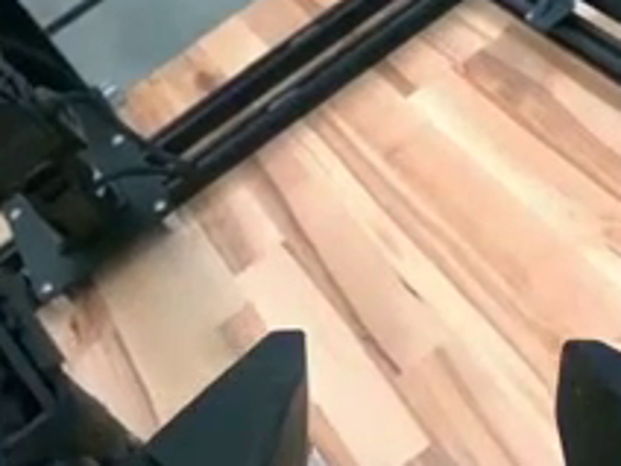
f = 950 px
The 3D distance between the spot at pixel [522, 405] and the spot at pixel [270, 458] comes to 48.7 cm.
Between the spot at pixel [60, 21] and the spot at pixel [522, 405], the object deeper in the scene is the spot at pixel [60, 21].
The estimated distance from the spot at pixel [71, 1] to the spot at pixel [60, 21] is 10.6 cm.
The spot at pixel [420, 227] has a depth from the camera of 65.2 cm.
The direct distance between the spot at pixel [587, 212] and the spot at pixel [420, 227] works out to 11.3 cm.
The spot at pixel [92, 227] is at a depth of 75.0 cm.
